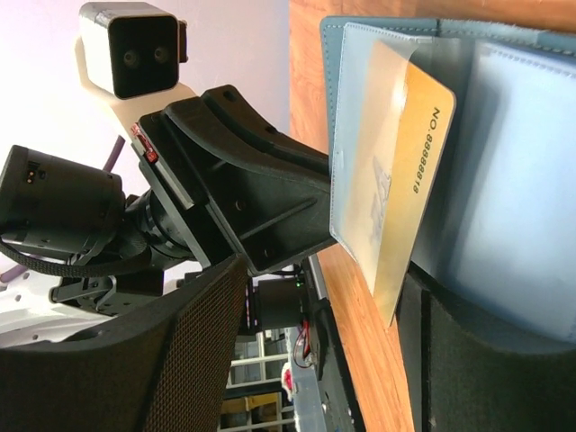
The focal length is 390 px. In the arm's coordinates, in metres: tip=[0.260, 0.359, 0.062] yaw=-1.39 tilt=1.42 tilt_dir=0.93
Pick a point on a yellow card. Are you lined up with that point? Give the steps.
Yellow card: at (409, 108)
Going straight down, the gripper lands at: (366, 262)
Offset right in the picture ≈ 0.044 m
Offset up in the picture ≈ 0.051 m
Picture right, in the arm's axes = (cos(yaw), sin(yaw)) = (cos(-1.39), sin(-1.39)) = (0.180, -0.984)
Picture up, in the arm's axes = (-sin(yaw), cos(yaw)) = (0.984, 0.180)
Move = offset right * picture right + offset up * picture up = 0.044 * (0.180, -0.984) + 0.051 * (0.984, 0.180) = (0.058, -0.034) m
Target = tip + move = (0.260, 0.359) + (0.058, -0.034) = (0.318, 0.325) m
Length of the move = sqrt(0.058^2 + (-0.034)^2) = 0.067 m
Lined up (within 0.02 m)? 0.067 >= 0.02, so no
